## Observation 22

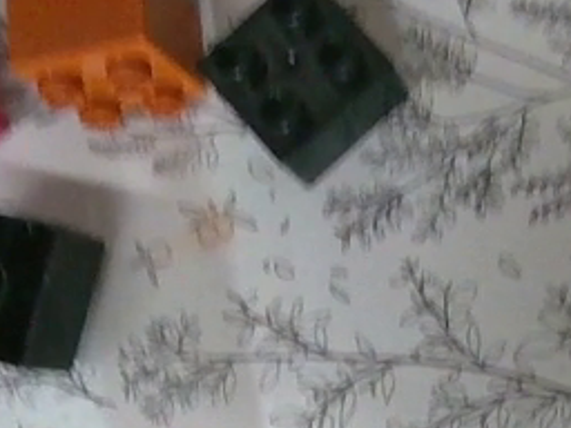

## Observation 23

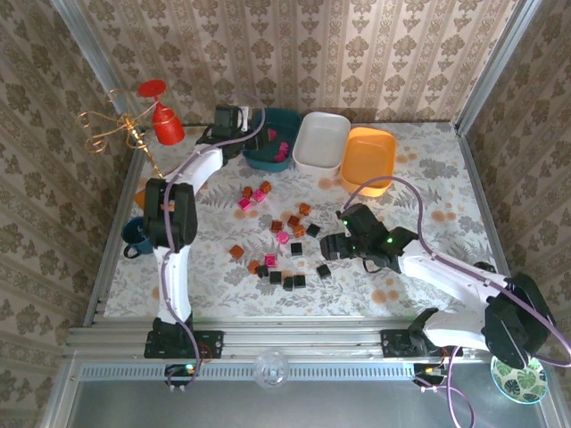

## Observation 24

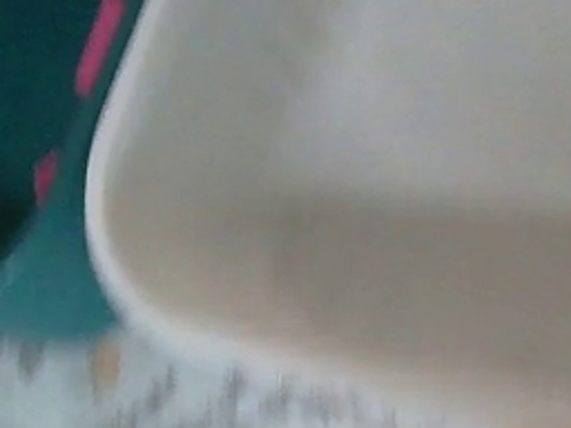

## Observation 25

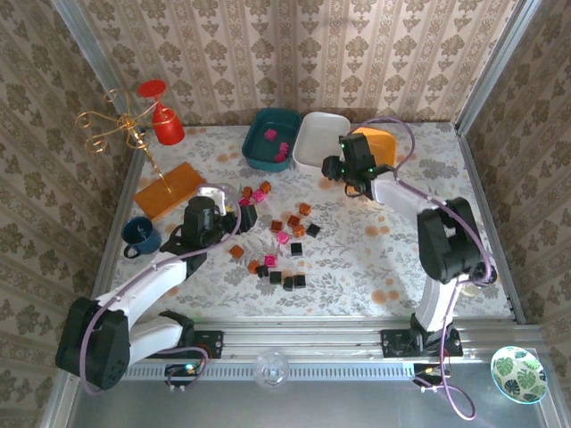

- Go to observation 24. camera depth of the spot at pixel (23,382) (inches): 11.8
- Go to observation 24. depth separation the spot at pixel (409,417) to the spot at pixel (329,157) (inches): 1.6
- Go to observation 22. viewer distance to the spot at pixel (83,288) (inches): 7.9
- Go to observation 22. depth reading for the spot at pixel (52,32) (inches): 7.5
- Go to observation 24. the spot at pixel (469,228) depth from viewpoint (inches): 9.3
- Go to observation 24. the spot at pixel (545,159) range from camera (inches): 9.2
